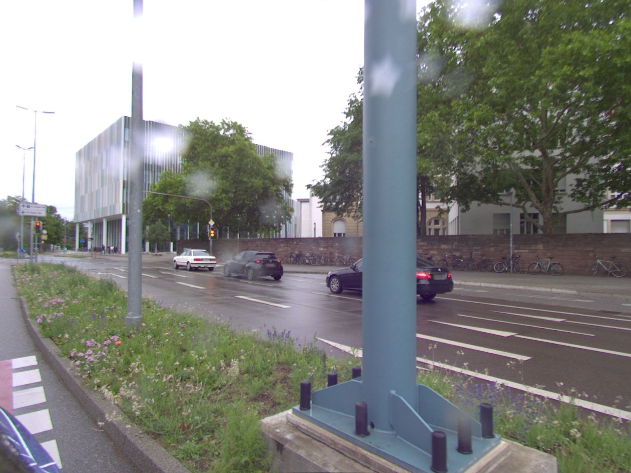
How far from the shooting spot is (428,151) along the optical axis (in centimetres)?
1924

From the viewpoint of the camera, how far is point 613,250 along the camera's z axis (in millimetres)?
19577

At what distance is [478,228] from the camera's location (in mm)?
31817

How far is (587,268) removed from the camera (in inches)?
797

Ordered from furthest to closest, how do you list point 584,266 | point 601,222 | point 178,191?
1. point 178,191
2. point 601,222
3. point 584,266

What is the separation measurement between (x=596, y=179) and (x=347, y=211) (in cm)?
1613

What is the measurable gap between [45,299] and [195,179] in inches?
1272

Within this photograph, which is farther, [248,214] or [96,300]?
[248,214]

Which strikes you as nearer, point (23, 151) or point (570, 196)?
point (570, 196)

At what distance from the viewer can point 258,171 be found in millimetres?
42725

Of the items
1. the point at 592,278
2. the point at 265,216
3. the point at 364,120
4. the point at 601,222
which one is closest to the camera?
the point at 364,120

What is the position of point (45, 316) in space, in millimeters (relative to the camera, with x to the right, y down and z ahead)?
(-4785, 1379, 7129)

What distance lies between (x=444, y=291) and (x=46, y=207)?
33.8 meters

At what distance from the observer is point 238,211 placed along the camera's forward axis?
48268 mm

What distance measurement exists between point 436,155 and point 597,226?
18755 millimetres

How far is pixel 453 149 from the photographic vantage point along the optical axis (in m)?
18.6

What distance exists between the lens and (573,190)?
3008 centimetres

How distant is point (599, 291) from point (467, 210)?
48.0 ft

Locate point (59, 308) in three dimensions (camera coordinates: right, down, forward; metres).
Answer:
(-5.01, 1.37, 7.86)

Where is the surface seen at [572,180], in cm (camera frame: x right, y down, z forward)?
(2013, -425, 3017)

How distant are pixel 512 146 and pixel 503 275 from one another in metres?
7.09

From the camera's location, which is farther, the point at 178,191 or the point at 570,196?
the point at 178,191

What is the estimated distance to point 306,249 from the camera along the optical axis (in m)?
33.1
